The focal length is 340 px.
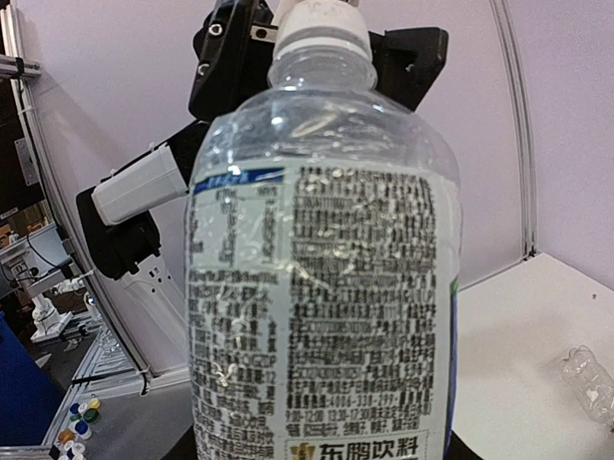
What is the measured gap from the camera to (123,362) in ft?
2.563

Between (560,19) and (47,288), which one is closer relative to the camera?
(560,19)

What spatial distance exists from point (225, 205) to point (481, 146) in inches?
30.45

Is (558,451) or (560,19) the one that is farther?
(560,19)

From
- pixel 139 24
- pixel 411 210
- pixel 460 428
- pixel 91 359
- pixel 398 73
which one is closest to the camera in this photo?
pixel 411 210

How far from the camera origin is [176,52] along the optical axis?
529 millimetres

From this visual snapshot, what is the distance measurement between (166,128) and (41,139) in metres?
0.278

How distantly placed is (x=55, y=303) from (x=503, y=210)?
1534 mm

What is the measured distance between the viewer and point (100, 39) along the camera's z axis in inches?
19.41

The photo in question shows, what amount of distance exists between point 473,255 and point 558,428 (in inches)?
19.29

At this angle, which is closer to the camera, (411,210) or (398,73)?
(411,210)

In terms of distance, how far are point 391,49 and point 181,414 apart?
69.4 centimetres

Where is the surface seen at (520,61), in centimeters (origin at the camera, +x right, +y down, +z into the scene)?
(49.3, -39.3, 61.5)

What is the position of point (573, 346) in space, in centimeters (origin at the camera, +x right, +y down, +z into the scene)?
(46.7, 20.5, 44.5)

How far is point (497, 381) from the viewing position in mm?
455

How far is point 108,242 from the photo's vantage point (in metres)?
0.395

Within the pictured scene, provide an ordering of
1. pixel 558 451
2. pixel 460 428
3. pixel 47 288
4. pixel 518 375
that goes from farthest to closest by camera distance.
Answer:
pixel 47 288 > pixel 518 375 > pixel 460 428 > pixel 558 451

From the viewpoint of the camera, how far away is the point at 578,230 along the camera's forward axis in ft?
1.968

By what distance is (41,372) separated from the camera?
88.2cm

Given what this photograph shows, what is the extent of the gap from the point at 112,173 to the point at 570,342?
756mm

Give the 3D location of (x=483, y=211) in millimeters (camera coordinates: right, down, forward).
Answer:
(420, -46, 736)

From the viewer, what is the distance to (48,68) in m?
0.488

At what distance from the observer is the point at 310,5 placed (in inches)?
3.37
